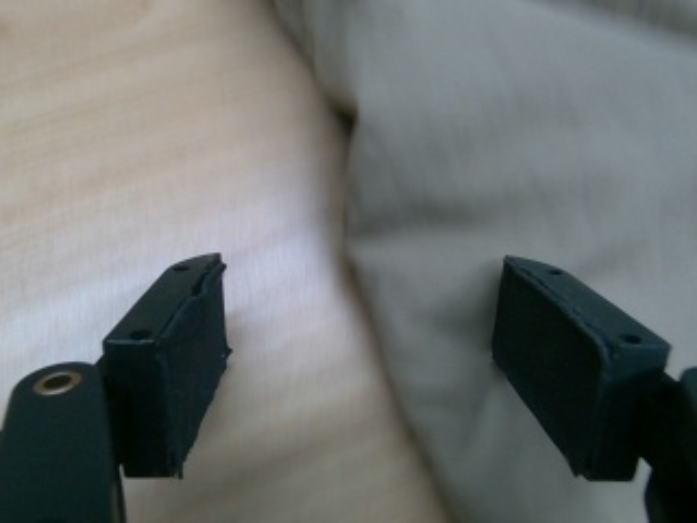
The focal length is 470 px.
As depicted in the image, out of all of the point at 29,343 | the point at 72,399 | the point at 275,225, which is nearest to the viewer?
the point at 72,399

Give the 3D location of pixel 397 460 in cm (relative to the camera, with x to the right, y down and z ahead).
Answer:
(1.0, 4.3, 10.2)

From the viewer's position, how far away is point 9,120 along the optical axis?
0.401ft

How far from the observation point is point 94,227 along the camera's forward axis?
11.3 cm

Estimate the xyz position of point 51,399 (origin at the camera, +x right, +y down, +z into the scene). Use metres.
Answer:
(-0.038, 0.018, 0.058)

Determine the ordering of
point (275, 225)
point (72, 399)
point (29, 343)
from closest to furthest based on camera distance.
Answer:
1. point (72, 399)
2. point (29, 343)
3. point (275, 225)

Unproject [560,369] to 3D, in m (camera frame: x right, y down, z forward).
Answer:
(0.034, 0.017, 0.078)

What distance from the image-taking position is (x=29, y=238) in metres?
0.11

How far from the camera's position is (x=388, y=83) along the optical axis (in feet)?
0.41

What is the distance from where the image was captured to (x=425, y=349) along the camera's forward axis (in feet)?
0.32

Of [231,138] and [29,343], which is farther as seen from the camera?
[231,138]

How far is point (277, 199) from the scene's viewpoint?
0.411 ft

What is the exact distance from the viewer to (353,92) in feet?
0.40

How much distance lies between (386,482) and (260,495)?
2.7cm

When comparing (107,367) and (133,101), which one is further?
(133,101)

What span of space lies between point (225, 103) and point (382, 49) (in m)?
0.05

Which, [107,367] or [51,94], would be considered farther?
[51,94]

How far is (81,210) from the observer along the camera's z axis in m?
0.12

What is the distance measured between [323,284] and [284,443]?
0.04 m

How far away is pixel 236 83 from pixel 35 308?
83 millimetres

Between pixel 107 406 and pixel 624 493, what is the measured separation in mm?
90

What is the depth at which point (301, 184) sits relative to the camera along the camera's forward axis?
12.9 centimetres

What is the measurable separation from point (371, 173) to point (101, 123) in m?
0.08
